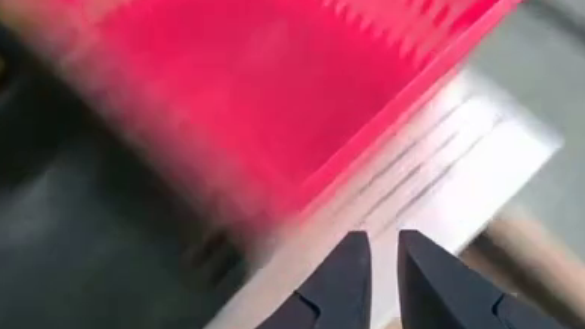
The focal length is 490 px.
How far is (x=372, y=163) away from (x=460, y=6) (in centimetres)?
6.5

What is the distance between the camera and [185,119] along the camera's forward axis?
0.13m

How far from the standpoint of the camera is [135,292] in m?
0.17

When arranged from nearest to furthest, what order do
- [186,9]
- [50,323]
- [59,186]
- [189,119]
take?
[189,119], [50,323], [59,186], [186,9]

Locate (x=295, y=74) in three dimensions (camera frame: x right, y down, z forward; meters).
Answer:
(0.002, -0.035, 0.191)

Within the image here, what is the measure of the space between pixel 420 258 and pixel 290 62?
0.12 metres

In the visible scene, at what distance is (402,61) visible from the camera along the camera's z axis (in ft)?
0.60

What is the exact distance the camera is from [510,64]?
139.7 cm

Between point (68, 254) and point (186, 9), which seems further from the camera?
point (186, 9)

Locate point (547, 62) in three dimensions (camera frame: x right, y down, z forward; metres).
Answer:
(0.760, -0.304, 1.393)

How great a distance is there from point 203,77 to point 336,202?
0.07 metres

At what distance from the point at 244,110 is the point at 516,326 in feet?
0.46

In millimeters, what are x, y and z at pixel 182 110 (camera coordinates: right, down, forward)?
(-28, -14, 131)

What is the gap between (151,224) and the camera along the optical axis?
0.17 m

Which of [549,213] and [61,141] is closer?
[61,141]

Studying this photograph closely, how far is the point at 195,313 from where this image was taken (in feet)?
0.54

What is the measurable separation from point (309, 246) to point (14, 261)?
0.10m

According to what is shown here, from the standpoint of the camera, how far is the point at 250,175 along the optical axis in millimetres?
121

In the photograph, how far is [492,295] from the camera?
0.235 feet

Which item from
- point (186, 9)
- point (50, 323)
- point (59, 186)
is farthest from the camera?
point (186, 9)

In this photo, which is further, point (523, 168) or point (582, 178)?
point (582, 178)

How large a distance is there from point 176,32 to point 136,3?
19 millimetres

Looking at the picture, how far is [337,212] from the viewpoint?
6.82 inches
